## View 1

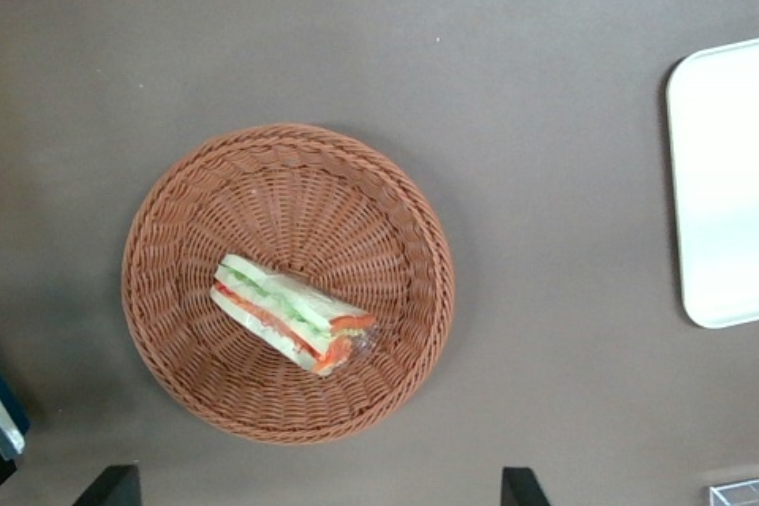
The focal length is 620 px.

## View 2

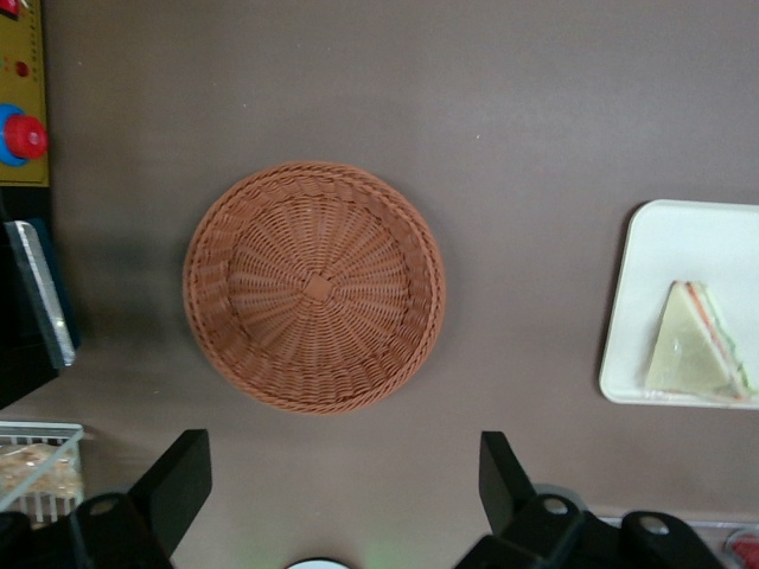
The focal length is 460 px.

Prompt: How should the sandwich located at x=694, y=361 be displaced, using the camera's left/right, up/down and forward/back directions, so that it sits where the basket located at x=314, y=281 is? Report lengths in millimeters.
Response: 492 millimeters to the left, 104 millimeters up, 50 millimeters back

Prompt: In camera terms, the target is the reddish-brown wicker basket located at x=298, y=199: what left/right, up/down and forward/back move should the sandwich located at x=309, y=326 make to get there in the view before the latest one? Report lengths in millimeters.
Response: 17 millimeters to the left, 110 millimeters up, 73 millimeters forward

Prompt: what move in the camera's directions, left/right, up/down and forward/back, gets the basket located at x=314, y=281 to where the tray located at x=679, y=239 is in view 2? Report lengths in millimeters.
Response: 445 millimeters to the right, 51 millimeters up, 9 millimeters forward

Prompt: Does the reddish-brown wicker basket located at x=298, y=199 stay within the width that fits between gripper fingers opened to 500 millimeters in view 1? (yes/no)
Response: Yes

